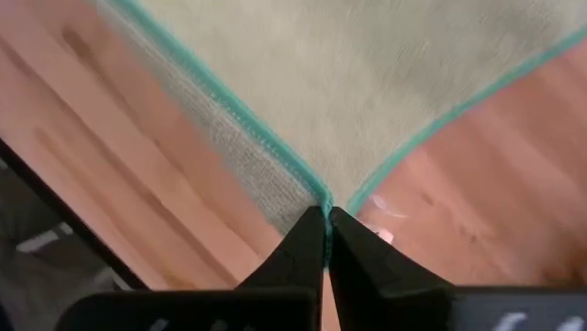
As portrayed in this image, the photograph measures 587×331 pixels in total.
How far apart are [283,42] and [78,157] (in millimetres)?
216

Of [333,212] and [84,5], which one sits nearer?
[333,212]

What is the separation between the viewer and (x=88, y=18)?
9.18 inches

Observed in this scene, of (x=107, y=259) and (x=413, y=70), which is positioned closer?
(x=413, y=70)

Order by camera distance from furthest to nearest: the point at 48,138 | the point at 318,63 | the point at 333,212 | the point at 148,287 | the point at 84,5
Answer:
the point at 148,287 → the point at 48,138 → the point at 84,5 → the point at 318,63 → the point at 333,212

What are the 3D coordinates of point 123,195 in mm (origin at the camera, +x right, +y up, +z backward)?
(-149, -26, -287)

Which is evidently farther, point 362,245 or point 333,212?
point 333,212

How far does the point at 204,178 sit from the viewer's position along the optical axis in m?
0.252

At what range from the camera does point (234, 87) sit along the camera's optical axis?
0.713 ft

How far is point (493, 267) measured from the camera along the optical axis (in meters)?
0.207

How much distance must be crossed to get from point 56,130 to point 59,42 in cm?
7.7

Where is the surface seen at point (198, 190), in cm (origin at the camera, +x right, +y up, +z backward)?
(-7.5, -1.9, -25.8)

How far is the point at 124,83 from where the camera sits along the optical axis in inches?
9.59

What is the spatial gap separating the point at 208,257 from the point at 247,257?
0.038 meters

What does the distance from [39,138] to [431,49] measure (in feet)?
1.076

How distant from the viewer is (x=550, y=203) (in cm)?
18.3

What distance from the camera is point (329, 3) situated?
181 millimetres

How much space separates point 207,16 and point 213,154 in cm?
9.4

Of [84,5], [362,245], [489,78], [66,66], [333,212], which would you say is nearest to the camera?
[362,245]

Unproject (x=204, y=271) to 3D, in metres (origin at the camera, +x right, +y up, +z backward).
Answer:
(-0.079, -0.094, -0.289)

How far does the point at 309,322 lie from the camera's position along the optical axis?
0.122 ft

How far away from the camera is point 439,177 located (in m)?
0.197

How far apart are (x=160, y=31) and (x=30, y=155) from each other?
0.198 metres
